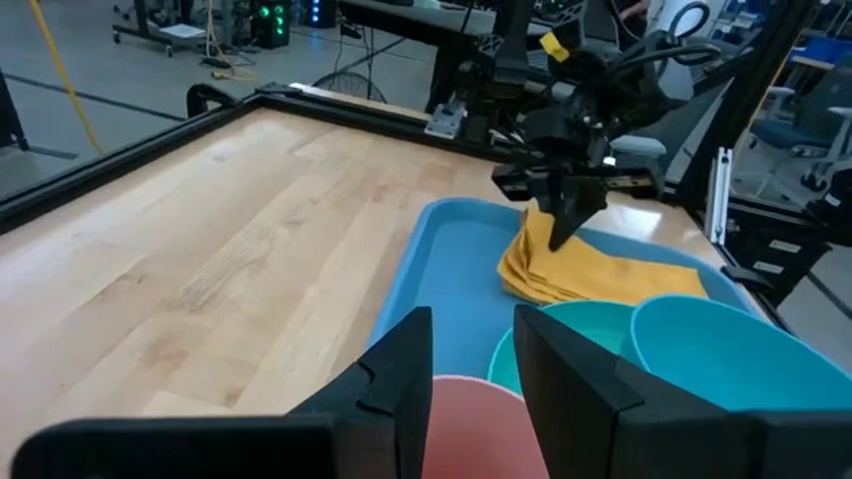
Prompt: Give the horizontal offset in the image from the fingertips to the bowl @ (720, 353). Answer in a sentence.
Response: The left/right displacement of the bowl @ (720, 353) relative to the tool tip is 20.6 centimeters to the right.

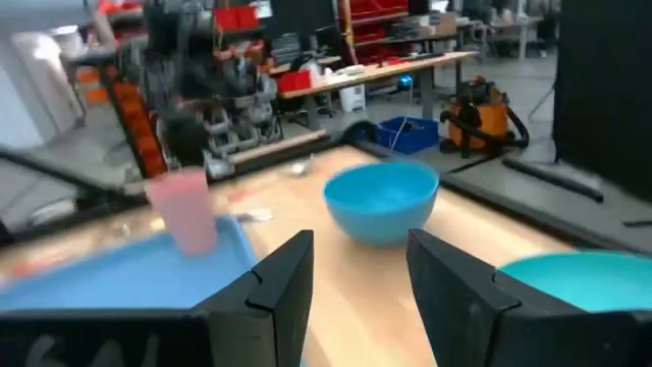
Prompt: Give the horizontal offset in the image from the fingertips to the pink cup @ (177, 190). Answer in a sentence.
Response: The left/right displacement of the pink cup @ (177, 190) relative to the tool tip is 22.1 centimeters to the left.

